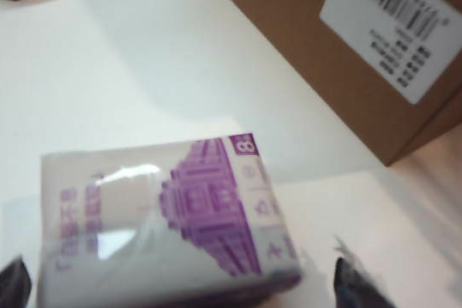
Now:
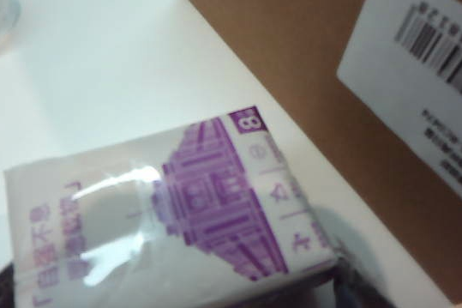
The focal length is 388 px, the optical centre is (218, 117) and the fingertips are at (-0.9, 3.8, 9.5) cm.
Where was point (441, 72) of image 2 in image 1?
[381, 3]
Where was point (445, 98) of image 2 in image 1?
[382, 19]
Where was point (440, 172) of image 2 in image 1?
[379, 70]
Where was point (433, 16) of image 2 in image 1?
out of view
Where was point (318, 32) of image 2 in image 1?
out of view
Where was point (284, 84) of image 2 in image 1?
[282, 30]
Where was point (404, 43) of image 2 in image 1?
out of view
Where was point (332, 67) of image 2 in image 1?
[317, 11]
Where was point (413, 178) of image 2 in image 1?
[363, 78]
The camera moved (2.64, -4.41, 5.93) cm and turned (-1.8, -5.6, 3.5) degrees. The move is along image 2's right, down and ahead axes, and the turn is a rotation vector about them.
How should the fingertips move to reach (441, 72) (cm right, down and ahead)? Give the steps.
Same point in image 1: (381, 3)
Lens distortion: small
Without the rotation = (381, 3) rotated by (1.8, 5.6, -3.5) degrees = (421, -28)
Parallax in y = -28 − 72 = -100 px
Pixels from centre = -28 − 117 = -145 px
Depth = (focal length × move down − pixels from centre × move ahead) ÷ parallax = (388 × (-4.41) − (-145) × 5.93) ÷ (-100) = (-1711.08 − (-859.85)) ÷ (-100) = -851.23 ÷ (-100) = 8.5 cm
Right of the camera = (x − centre x) × depth ÷ focal length = (441 − 218) × 8.5 ÷ 388 = 4.9 cm
Down from the camera = (y − centre y) × depth ÷ focal length = (72 − 117) × 8.5 ÷ 388 = -1.0 cm
Offset = (right, down, depth) − fingertips = (4.9, -1.0, 8.5) − (-0.9, 3.8, 9.5) = (5.8, -4.8, -1.0) cm
If I closed now, would that point be between the fingertips? no
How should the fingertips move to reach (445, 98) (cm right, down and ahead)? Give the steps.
Same point in image 1: (382, 19)
Lens distortion: small
Without the rotation = (382, 19) rotated by (1.8, 5.6, -3.5) degrees = (423, -11)
Parallax in y = -11 − 98 = -109 px
Pixels from centre = -11 − 117 = -128 px
Depth = (focal length × move down − pixels from centre × move ahead) ÷ parallax = (388 × (-4.41) − (-128) × 5.93) ÷ (-109) = (-1711.08 − (-759.04)) ÷ (-109) = -952.04 ÷ (-109) = 8.7 cm
Right of the camera = (x − centre x) × depth ÷ focal length = (445 − 218) × 8.7 ÷ 388 = 5.1 cm
Down from the camera = (y − centre y) × depth ÷ focal length = (98 − 117) × 8.7 ÷ 388 = -0.4 cm
Offset = (right, down, depth) − fingertips = (5.1, -0.4, 8.7) − (-0.9, 3.8, 9.5) = (6.0, -4.2, -0.8) cm
If I closed now, would that point be between the fingertips? no
